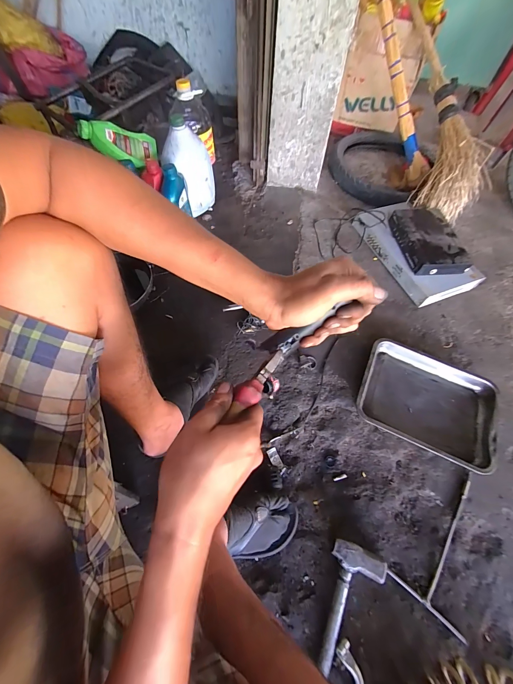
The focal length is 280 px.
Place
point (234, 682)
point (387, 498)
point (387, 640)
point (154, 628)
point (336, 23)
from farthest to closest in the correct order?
1. point (336, 23)
2. point (387, 498)
3. point (387, 640)
4. point (234, 682)
5. point (154, 628)

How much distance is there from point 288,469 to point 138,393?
1.380 feet

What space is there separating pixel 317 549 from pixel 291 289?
61.2cm

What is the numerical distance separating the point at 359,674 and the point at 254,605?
13.31 inches

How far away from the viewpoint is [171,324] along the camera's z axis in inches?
34.39

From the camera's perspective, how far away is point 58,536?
25.6cm

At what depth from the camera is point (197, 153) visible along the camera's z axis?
966 mm

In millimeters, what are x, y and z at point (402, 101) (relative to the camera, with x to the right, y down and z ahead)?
(538, -886, 1036)

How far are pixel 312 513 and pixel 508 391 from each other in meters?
0.67

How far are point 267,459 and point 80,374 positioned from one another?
0.52 metres

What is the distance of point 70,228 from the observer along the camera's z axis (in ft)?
0.96

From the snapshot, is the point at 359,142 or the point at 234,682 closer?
the point at 234,682

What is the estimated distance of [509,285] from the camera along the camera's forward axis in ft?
3.29

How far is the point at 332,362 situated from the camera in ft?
2.70

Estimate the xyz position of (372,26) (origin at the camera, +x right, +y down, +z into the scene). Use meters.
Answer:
(0.459, -1.252, 1.116)

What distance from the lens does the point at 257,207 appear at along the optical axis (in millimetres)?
1139

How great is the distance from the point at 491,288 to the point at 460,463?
0.67 meters

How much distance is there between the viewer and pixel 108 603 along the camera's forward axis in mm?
319

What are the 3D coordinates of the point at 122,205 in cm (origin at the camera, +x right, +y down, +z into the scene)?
(-13.7, -13.9, 28.8)

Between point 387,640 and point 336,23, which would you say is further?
point 336,23

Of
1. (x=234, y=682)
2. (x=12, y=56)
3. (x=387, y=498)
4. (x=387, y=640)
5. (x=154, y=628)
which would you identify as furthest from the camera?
(x=12, y=56)

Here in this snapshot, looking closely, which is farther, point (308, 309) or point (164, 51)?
point (164, 51)

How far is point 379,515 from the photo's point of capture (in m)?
0.65
